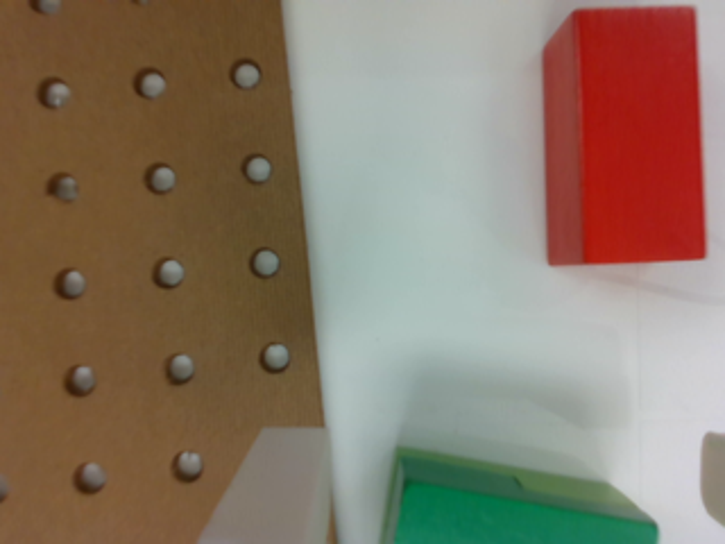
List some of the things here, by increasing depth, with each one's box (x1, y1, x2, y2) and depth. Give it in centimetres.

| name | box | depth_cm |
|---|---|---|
| red block | [544, 7, 707, 265] | 13.1 |
| green block | [383, 449, 657, 544] | 13.4 |
| brown pegboard | [0, 0, 324, 544] | 15.3 |

